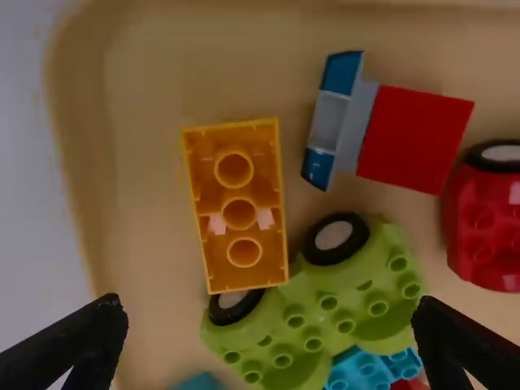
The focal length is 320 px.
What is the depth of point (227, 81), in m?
0.12
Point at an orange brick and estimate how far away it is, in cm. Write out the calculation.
Location: (237, 191)
Endpoints: (229, 122), (251, 288)
Size in the image = √((251 - 229)² + (288 - 122)²) = 167 px
True size ≈ 6.5 cm
Distance from the camera = focal length × true size / size in the image = 320 × 6.5 / 167 = 12.5 cm
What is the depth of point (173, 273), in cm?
14.8
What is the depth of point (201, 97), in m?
0.12
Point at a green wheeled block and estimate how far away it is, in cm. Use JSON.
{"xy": [317, 321], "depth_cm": 14.0}
